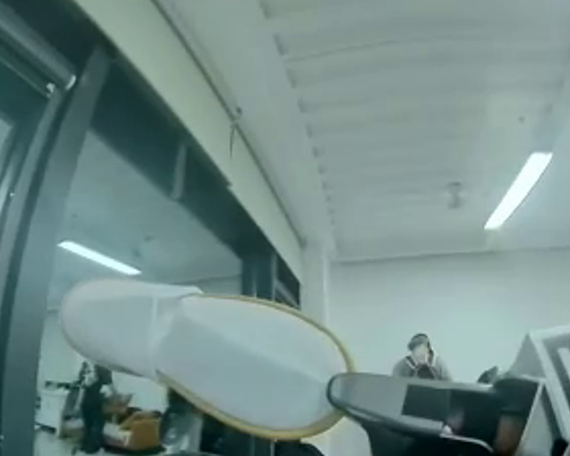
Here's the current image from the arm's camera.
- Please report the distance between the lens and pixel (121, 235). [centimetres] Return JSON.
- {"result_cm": 351}
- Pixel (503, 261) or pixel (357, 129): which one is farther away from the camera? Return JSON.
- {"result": "pixel (503, 261)"}
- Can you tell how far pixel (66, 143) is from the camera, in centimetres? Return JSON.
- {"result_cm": 65}
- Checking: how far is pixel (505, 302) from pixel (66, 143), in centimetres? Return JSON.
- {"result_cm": 443}
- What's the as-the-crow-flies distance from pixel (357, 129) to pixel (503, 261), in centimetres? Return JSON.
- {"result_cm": 284}
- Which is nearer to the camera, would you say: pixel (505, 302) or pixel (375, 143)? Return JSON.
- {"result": "pixel (375, 143)"}
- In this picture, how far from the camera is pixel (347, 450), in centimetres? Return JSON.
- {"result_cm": 283}
